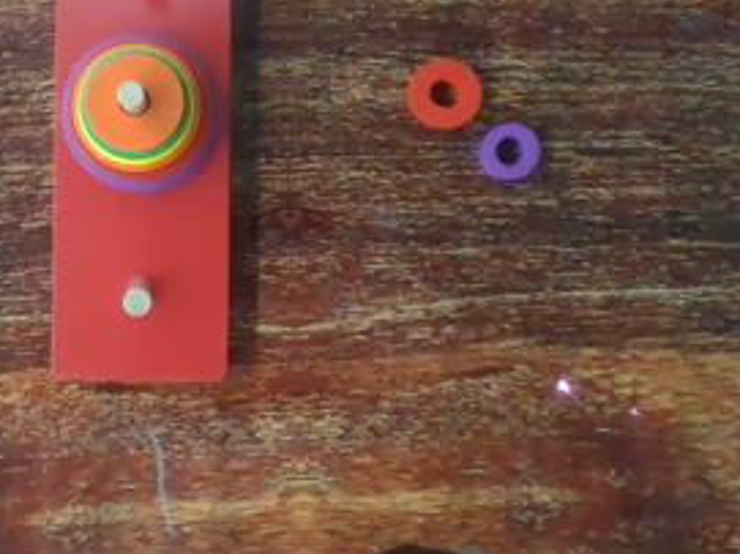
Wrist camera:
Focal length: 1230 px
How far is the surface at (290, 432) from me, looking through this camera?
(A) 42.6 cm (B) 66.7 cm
(A) 42.6 cm
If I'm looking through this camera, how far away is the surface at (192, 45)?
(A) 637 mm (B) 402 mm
(B) 402 mm
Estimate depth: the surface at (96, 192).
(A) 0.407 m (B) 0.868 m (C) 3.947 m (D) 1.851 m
(A) 0.407 m
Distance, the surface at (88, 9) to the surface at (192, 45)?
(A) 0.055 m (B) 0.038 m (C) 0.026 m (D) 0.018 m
(B) 0.038 m
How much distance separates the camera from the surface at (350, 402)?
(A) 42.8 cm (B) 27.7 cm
(A) 42.8 cm
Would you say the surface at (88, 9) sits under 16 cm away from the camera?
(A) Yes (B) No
(B) No
